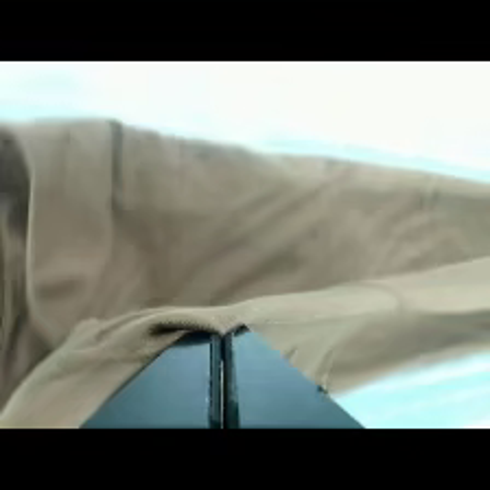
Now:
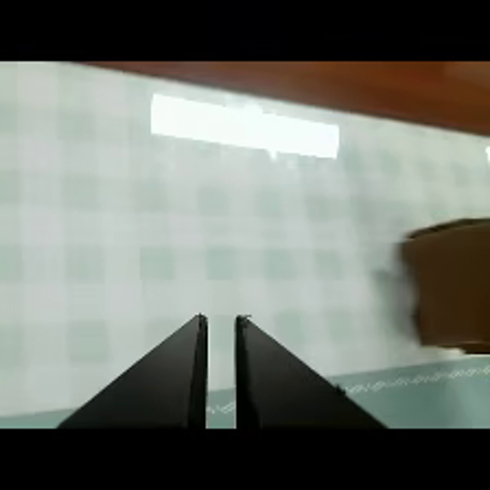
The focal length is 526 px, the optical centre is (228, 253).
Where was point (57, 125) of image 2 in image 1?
out of view
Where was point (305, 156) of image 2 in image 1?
out of view
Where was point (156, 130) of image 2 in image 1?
out of view
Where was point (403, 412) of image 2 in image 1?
out of view
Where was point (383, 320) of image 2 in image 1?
out of view
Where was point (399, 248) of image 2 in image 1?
out of view
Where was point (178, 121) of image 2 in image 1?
out of view
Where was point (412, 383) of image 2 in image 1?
out of view
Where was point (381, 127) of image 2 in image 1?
out of view
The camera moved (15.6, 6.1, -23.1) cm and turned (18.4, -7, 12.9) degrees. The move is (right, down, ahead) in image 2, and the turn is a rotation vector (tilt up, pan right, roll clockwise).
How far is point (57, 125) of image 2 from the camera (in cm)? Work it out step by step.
Same point in image 1: out of view, so can't triangulate
Estimated depth ≈ 56.1 cm
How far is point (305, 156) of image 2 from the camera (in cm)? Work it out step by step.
Same point in image 1: out of view, so can't triangulate
Estimated depth ≈ 71.3 cm
